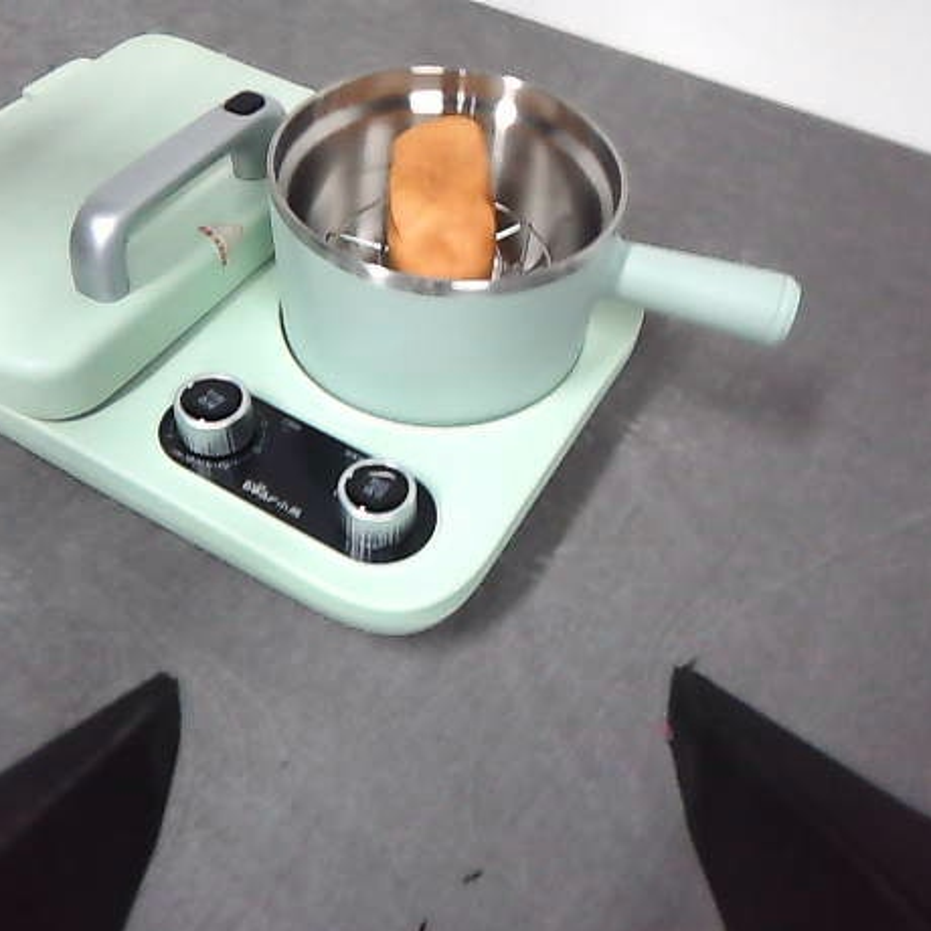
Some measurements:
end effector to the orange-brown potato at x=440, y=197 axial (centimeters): 30.6
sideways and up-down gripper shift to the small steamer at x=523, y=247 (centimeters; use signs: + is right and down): (5.0, -1.7)
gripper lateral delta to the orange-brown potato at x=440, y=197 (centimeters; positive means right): 0.8
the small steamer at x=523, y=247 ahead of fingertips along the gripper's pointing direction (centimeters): 35.8
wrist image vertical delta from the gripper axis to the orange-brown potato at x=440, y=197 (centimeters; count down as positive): -4.5
